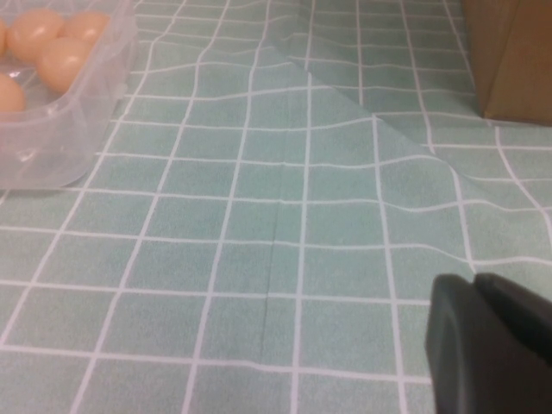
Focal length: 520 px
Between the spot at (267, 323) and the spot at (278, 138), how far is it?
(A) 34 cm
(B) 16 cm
(B) 16 cm
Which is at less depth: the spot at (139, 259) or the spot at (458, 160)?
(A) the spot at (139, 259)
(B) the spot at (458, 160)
(A) the spot at (139, 259)
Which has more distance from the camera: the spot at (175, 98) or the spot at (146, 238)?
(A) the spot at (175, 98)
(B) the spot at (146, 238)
(A) the spot at (175, 98)
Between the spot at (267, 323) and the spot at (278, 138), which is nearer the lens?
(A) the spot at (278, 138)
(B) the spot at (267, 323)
(B) the spot at (267, 323)
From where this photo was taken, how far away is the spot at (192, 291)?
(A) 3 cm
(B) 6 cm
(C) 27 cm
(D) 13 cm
(C) 27 cm
